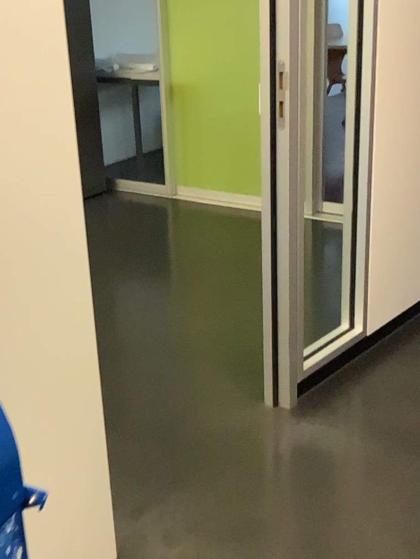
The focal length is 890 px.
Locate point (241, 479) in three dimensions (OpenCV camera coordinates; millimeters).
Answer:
(93, 583, 2594)

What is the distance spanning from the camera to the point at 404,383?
313 cm

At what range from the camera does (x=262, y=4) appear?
8.38 feet

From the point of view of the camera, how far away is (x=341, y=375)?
3.22 meters

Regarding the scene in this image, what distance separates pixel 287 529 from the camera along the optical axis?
2.36 meters

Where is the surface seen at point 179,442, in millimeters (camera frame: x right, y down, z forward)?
(-97, 514, 2807)

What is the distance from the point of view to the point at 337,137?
315cm

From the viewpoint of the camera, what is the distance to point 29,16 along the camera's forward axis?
166cm

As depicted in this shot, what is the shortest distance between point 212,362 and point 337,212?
720mm

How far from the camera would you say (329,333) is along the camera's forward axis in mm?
3300

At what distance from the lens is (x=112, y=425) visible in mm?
2915

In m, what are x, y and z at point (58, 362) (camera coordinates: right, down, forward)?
(-0.32, 0.18, 1.89)

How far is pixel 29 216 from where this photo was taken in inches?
67.7
